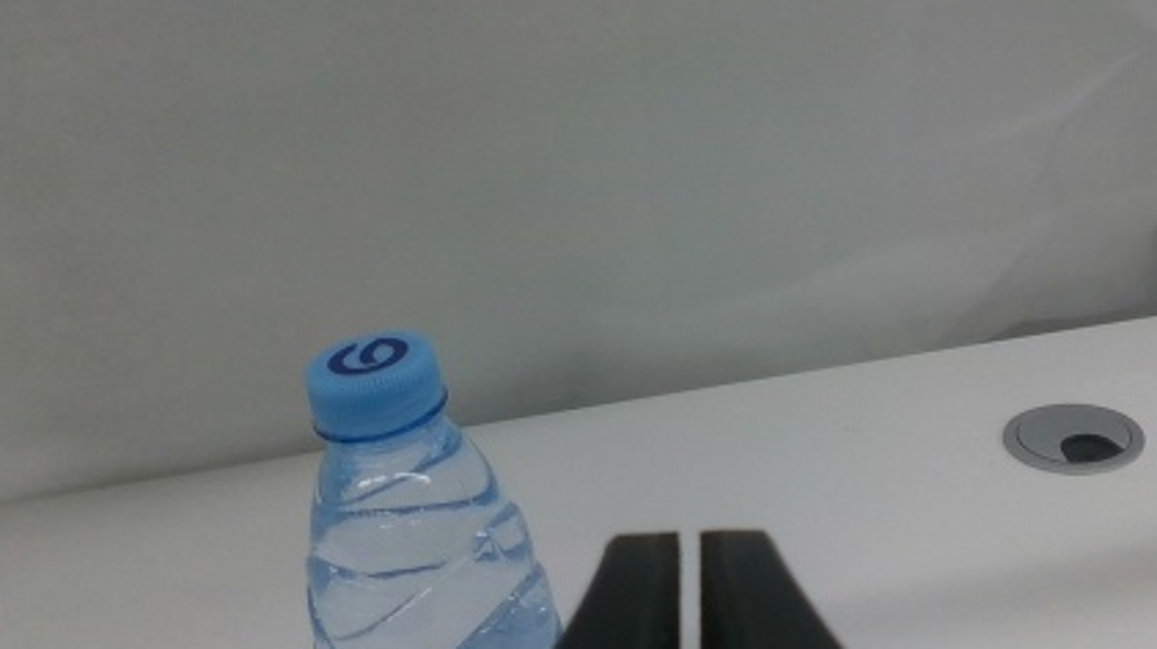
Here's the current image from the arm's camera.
For the small grey round grommet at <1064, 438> to end up at the bottle, does it shift right or left?
Answer:
left
In camera-relative terms, what left/right, up/down and forward/back movement carries the small grey round grommet at <1064, 438> to the position of the blue cap at <372, 378>?
Answer:
left by 24.2cm, up by 4.2cm and back by 25.7cm
Moving the small grey round grommet toward the bottle: up or down, as seen in the picture?
Answer:
down
Is the blue cap at <372, 378> less wide than 7cm?
Answer:
yep
Would you say the bottle is closer to the viewer than the small grey round grommet, or farther from the viewer?
Answer:
closer
